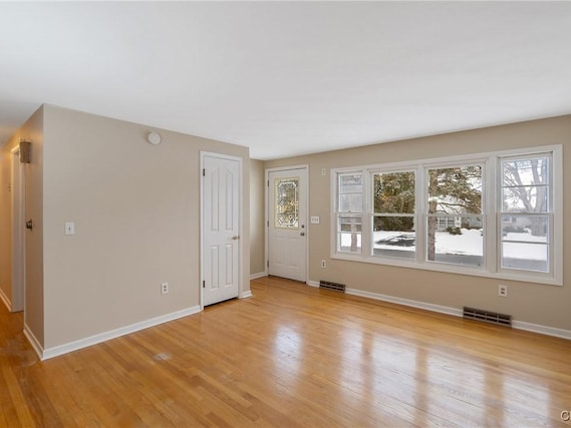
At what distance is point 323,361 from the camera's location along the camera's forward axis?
8.58 feet

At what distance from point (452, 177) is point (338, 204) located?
1.68 m

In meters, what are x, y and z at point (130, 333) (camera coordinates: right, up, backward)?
(-1.67, -1.28, -3.20)

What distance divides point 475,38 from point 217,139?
313 cm

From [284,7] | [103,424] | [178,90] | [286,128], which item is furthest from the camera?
[286,128]

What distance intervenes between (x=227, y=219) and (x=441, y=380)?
3089 mm

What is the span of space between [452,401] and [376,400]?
20.3 inches

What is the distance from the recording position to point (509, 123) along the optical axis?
3.39m

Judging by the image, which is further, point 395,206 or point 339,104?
point 395,206

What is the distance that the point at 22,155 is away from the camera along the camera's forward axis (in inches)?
116

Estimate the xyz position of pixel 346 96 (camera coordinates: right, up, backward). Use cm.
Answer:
(52, 100, -256)

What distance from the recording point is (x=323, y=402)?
2062 mm

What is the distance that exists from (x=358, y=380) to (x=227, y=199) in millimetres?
2856

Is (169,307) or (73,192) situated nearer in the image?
(73,192)

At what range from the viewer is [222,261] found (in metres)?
4.25

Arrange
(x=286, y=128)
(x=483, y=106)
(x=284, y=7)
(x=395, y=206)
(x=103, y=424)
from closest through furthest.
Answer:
(x=284, y=7)
(x=103, y=424)
(x=483, y=106)
(x=286, y=128)
(x=395, y=206)

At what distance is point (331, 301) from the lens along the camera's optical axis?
171 inches

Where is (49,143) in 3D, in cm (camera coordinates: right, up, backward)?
(-214, 64, -268)

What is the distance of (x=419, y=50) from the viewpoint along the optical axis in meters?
1.83

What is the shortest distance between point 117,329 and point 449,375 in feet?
10.3

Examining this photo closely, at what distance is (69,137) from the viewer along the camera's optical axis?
110 inches

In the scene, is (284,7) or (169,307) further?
(169,307)

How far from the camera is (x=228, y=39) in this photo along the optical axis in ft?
5.55
